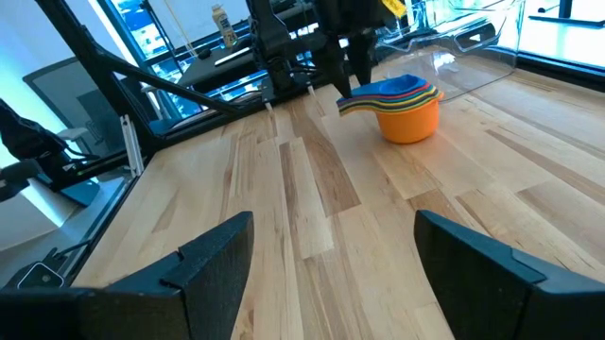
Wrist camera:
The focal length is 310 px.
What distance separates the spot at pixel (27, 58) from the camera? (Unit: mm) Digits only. 1932
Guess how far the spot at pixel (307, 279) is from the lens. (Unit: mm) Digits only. 292
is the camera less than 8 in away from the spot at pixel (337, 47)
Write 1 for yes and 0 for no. 0
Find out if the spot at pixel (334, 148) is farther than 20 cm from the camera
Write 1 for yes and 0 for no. 1
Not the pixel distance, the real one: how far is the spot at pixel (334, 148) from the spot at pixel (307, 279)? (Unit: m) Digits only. 0.233
